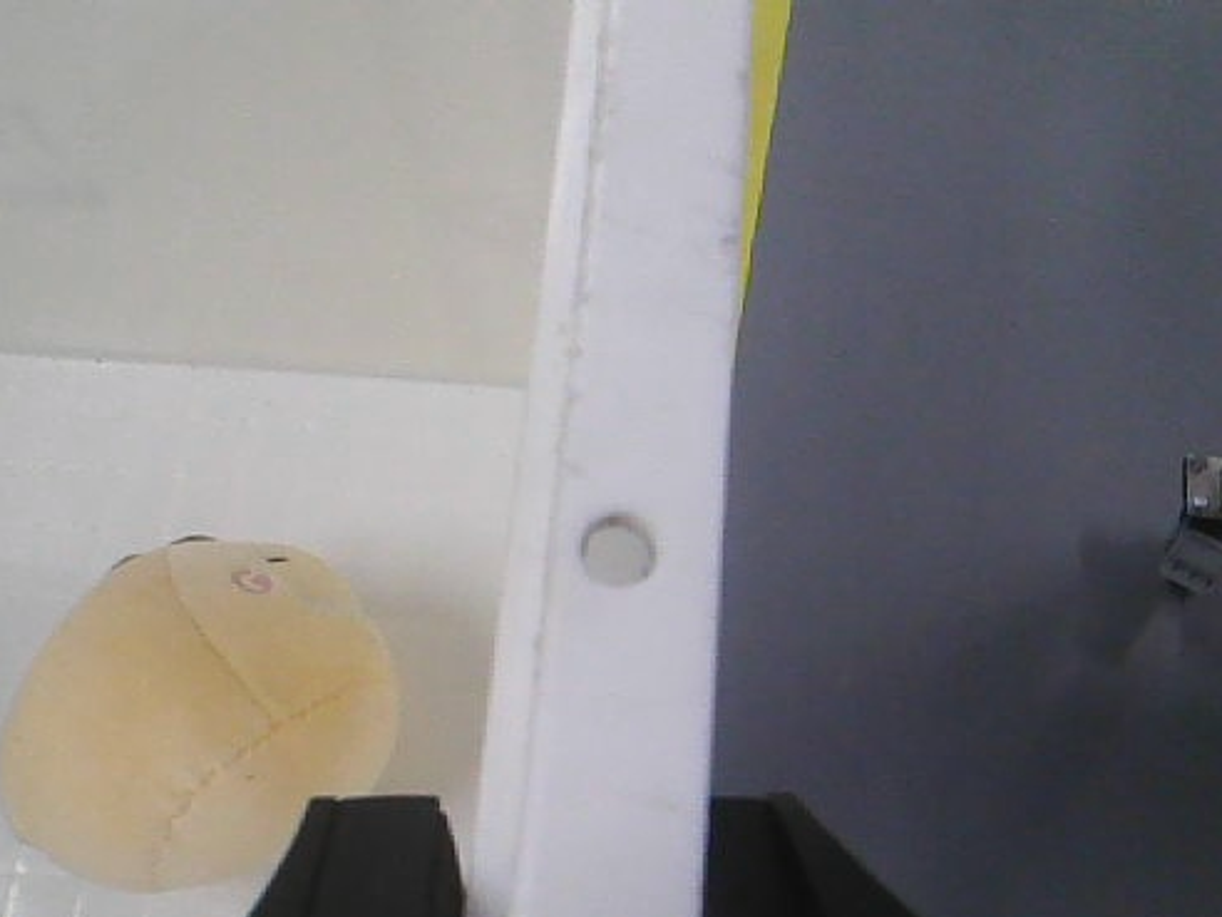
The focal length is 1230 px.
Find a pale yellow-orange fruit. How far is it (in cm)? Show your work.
Position in the image: (199, 709)
Opposite edges: (28, 840), (351, 596)
Apparent span = sqrt((351 - 28)^2 + (840 - 596)^2) = 405 px
True span ≈ 8.9 cm
Depth = focal length * true span / apparent span = 1230 * 8.9 / 405 = 27.0 cm
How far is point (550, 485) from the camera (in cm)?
9.7
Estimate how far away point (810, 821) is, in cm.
10.2
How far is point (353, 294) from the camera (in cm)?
31.0
